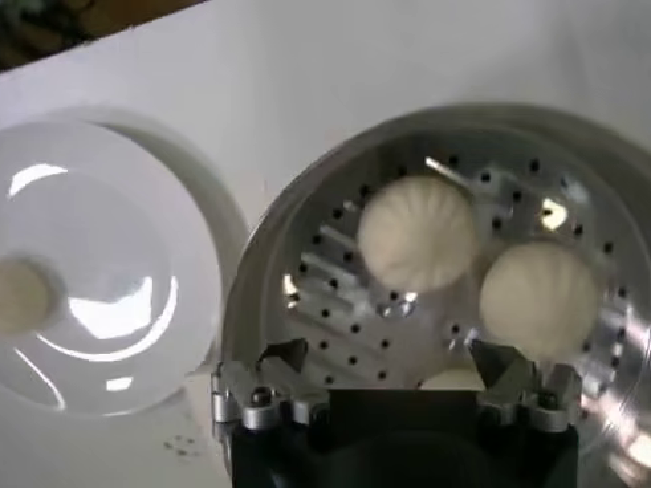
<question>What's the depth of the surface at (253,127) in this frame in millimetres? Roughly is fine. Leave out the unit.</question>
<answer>443</answer>
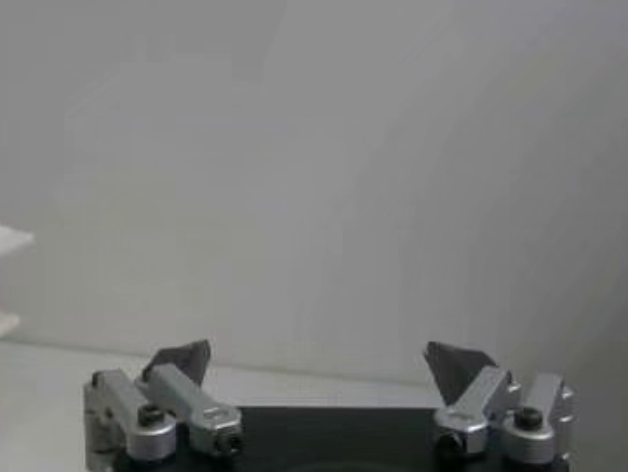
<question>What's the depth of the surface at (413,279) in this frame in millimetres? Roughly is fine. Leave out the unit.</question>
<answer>651</answer>
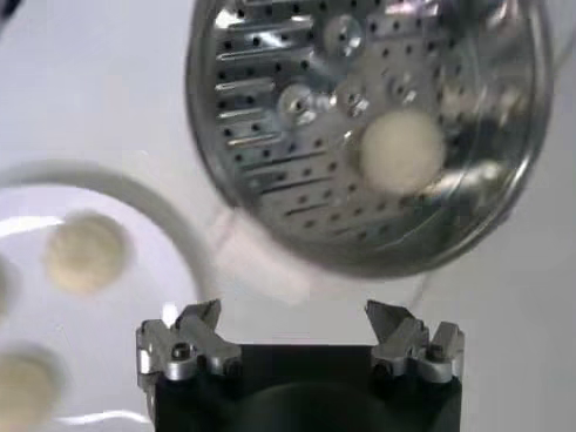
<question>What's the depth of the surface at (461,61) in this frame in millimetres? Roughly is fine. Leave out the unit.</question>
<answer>371</answer>
